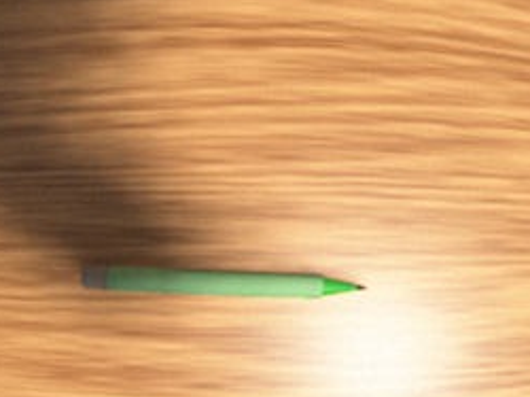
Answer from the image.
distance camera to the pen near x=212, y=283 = 179 mm
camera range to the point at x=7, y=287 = 183 mm
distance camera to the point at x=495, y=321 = 193 mm
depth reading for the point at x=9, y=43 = 184 mm
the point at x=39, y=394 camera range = 184 mm
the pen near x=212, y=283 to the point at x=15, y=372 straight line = 89 mm
